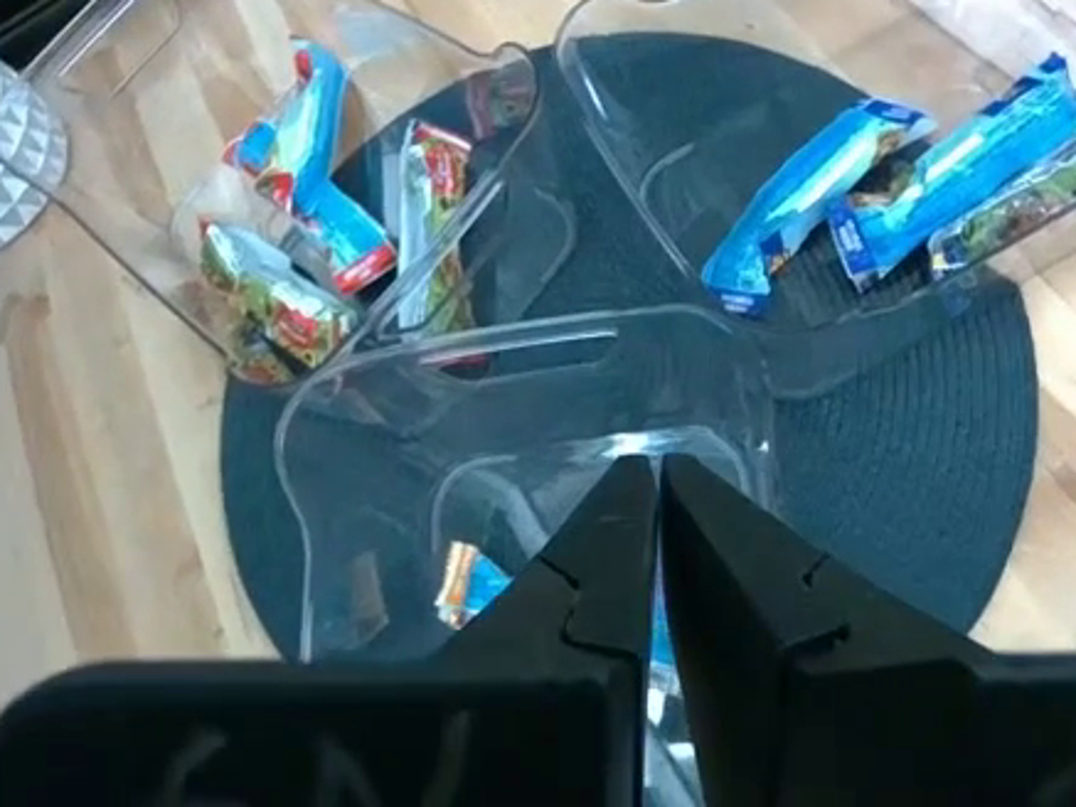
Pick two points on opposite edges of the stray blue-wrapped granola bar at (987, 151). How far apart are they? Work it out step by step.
Physical size ≈ 12.4 cm
Opposite edges: (840, 250), (1075, 93)
Size in the image = √((1075 − 840)² + (250 − 93)²) = 283 px
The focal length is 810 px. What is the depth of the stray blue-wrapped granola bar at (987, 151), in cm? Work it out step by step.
Depth = focal length × physical size ÷ size in the image = 810 × 12.4 ÷ 283 = 35.5 cm
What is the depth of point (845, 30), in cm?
41.1
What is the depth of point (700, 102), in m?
0.412
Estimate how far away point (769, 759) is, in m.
0.065
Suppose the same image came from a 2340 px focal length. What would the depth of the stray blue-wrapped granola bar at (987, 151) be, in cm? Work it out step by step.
Depth = focal length × physical size ÷ size in the image = 2340 × 12.4 ÷ 283 = 102.5 cm
